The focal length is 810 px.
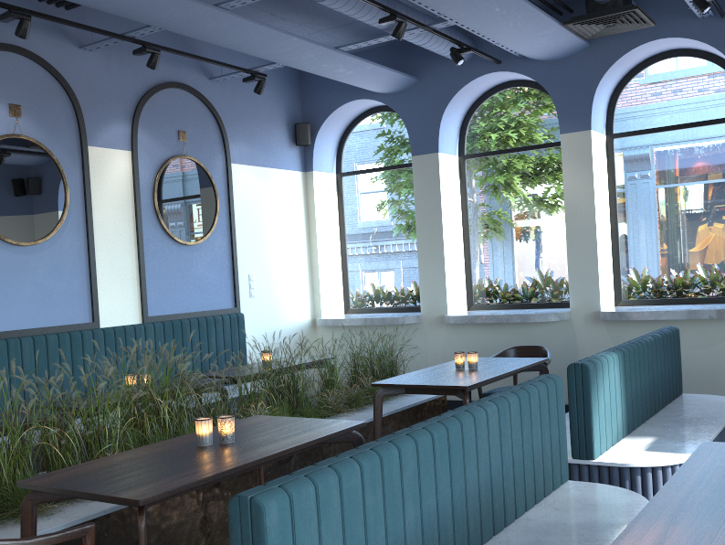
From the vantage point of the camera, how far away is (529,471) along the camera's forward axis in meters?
3.36

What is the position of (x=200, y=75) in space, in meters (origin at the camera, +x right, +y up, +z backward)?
(-1.59, 1.93, -7.98)

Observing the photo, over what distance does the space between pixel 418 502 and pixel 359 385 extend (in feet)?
11.4

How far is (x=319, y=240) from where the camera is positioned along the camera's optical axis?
9.35m

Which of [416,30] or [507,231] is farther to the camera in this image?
[507,231]

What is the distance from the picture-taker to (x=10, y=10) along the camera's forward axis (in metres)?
5.58

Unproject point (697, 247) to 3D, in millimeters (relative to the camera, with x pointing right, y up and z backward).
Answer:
(3119, 233, -7592)

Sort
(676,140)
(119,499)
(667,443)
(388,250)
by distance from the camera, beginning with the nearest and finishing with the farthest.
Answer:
(119,499), (667,443), (676,140), (388,250)

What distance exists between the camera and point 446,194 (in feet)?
28.1

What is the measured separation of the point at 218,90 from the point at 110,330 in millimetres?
2800

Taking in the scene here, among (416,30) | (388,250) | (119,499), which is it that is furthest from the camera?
(388,250)

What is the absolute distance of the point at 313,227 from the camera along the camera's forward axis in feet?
30.6

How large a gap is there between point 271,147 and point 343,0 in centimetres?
284

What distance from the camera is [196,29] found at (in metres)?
6.12

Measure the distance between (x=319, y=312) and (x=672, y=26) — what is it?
467 centimetres

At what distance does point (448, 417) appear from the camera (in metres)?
2.86

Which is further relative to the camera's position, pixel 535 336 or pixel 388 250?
pixel 388 250

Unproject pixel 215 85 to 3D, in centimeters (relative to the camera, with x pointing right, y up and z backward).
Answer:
(-148, 187, -815)

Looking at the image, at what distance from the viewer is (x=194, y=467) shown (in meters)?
3.16

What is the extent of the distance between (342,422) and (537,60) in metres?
5.09

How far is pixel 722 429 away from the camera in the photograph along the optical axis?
4953mm

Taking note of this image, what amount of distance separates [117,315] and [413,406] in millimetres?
2710

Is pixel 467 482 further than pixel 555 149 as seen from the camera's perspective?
No
